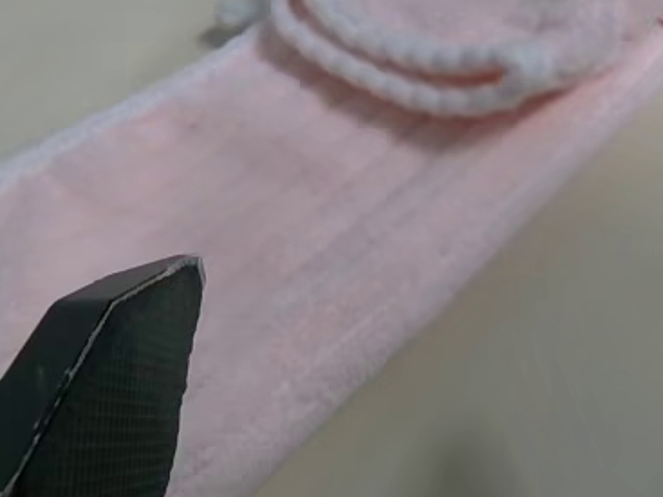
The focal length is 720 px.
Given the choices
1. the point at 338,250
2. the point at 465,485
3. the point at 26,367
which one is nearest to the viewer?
the point at 26,367

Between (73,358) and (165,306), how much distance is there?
0.073 feet

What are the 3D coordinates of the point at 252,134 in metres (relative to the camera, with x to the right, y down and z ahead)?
(-0.022, -0.032, 0.199)

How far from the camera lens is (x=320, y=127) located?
197mm

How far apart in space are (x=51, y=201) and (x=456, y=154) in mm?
105

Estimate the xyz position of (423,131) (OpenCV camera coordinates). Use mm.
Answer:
(25, -32, 191)

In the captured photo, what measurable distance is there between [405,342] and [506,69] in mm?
78

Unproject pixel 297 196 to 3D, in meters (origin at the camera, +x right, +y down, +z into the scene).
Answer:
(-0.008, -0.013, 0.182)

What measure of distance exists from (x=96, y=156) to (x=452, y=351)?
0.369 feet

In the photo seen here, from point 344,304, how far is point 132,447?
0.083 meters

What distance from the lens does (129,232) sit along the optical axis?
0.586 feet

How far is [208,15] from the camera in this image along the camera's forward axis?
0.850 ft

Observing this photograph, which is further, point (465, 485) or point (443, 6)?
point (443, 6)

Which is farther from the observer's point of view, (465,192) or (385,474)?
(465,192)

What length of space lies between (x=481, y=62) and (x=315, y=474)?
111 millimetres

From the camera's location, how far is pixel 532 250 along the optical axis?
163 mm

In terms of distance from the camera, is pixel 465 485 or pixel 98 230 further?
pixel 98 230

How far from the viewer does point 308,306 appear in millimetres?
158

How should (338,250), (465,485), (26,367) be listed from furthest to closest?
(338,250) → (465,485) → (26,367)

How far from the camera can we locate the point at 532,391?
0.457ft

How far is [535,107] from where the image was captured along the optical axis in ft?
0.631

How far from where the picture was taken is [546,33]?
18.9cm

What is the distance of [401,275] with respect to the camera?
162 millimetres
